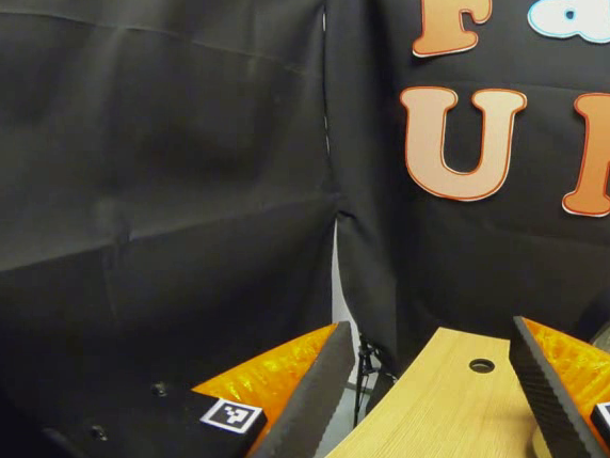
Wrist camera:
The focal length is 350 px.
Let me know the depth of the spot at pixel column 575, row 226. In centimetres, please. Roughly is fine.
about 60 cm

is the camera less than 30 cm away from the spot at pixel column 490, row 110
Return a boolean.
false

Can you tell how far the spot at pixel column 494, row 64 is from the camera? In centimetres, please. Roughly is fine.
about 63 cm

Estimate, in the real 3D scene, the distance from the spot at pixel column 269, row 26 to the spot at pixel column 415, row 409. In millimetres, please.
about 1025 mm

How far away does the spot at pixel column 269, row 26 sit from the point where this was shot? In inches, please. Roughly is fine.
about 29 in

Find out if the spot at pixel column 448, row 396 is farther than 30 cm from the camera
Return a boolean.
true

